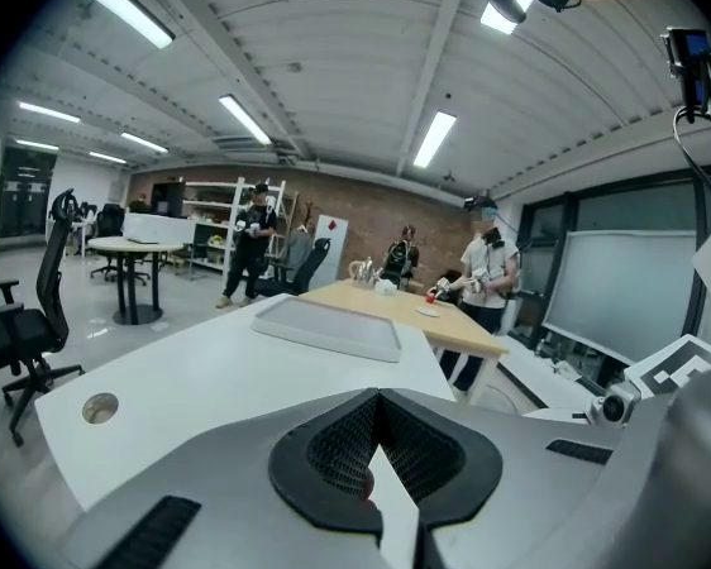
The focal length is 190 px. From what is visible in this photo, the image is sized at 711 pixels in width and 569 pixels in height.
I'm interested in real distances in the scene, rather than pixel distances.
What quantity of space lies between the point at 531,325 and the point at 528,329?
0.297 ft

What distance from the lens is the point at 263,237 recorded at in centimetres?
234.7

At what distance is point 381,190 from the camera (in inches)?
144.89

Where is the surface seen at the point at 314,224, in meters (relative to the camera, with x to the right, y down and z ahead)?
(-0.858, -1.246, 3.892)

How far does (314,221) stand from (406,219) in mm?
1890

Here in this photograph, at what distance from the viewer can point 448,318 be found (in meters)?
1.047

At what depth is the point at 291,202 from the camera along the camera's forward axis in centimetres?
382.5

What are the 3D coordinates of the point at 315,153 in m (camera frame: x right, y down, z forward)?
(-0.873, -2.733, 3.599)

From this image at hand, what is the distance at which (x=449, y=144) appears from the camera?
2205 millimetres

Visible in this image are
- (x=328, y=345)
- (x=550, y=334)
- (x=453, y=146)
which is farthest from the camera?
(x=453, y=146)

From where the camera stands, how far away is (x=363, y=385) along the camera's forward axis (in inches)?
12.95

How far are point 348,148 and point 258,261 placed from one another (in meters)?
2.558

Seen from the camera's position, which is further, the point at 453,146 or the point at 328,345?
the point at 453,146

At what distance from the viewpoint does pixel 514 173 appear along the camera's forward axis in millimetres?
2168

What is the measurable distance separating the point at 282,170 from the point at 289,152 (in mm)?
526

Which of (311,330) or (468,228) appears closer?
(311,330)

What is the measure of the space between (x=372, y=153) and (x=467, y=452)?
396.1 cm

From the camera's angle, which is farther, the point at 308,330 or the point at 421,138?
the point at 421,138

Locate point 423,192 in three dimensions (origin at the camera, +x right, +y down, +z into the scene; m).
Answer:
(1.277, -1.798, 3.390)

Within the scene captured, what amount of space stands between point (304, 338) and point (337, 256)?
9.820ft

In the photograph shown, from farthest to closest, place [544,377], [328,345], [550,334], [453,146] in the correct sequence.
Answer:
[453,146] → [550,334] → [544,377] → [328,345]

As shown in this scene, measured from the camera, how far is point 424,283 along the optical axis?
12.553 feet

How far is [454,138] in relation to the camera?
2.030 m
